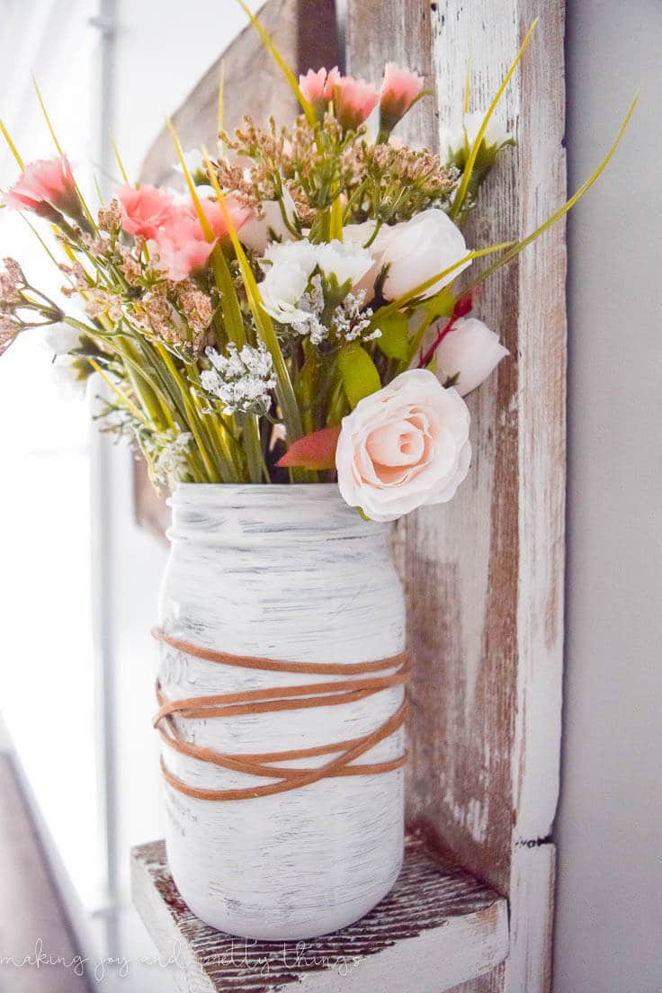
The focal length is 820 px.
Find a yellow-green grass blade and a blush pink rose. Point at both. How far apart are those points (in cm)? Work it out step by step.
Yellow-green grass blade: at (485, 127), depth ≈ 31.2 cm
Blush pink rose: at (403, 447), depth ≈ 30.1 cm
Offset across the image ≈ 12.7 cm
Depth offset = 31.2 − 30.1 = 1.1 cm
Distance = √(offset across the image² + depth offset²) = √(12.7² + 1.1²) = 12.7 cm
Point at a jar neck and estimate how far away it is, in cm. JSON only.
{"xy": [267, 515], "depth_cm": 32.1}
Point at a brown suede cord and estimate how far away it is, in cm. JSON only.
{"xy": [279, 704], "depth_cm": 31.6}
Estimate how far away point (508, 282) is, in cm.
34.7
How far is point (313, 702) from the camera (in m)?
0.317
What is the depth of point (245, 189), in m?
0.291
